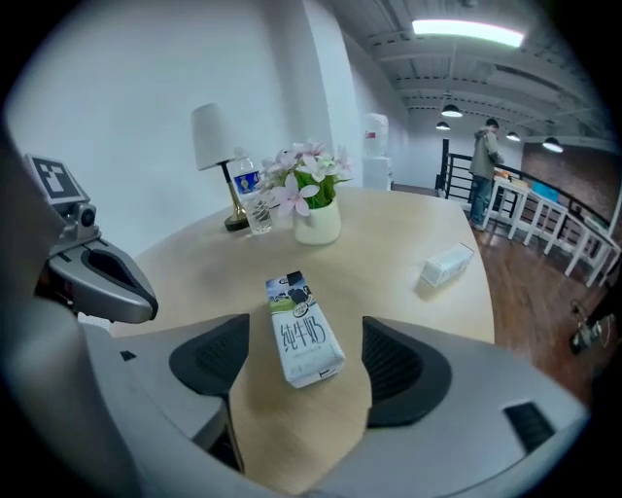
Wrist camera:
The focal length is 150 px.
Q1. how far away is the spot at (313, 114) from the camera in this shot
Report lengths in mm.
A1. The spot at (313, 114) sits 839 mm from the camera.

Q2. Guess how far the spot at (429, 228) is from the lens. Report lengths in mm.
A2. The z-distance from the camera to the spot at (429, 228) is 291 mm.

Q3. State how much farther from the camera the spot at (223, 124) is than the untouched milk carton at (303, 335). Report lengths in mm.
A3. Subtracting the depth of the untouched milk carton at (303, 335) from that of the spot at (223, 124) gives 170 mm.

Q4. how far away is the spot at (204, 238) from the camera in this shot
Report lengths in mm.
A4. Looking through the camera, the spot at (204, 238) is about 437 mm away.

